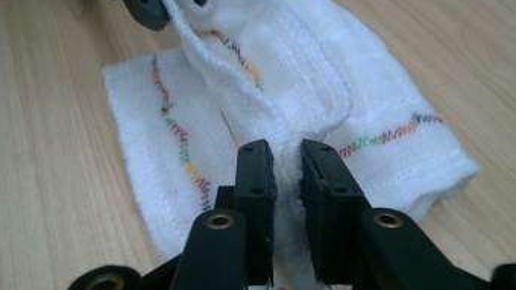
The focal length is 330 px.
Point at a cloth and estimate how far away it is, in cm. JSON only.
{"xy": [281, 73], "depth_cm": 12.7}
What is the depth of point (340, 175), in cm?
8.0
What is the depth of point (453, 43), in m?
0.219
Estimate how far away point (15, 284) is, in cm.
13.0
